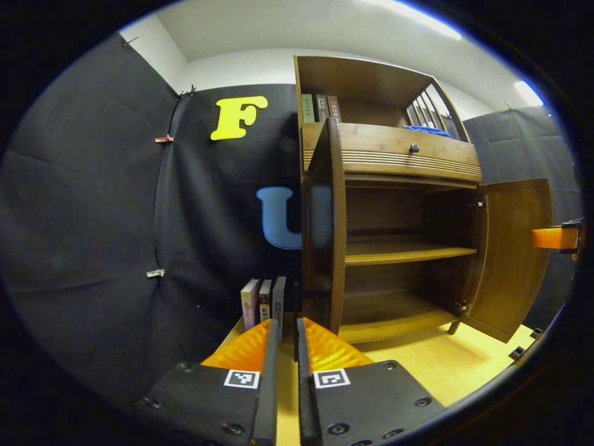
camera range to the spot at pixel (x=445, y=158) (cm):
41
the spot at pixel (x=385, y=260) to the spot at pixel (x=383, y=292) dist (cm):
50
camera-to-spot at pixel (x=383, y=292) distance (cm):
83
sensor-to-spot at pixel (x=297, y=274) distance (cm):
91
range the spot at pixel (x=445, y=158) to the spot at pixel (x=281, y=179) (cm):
68
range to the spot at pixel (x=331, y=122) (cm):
17
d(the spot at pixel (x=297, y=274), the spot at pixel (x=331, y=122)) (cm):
84
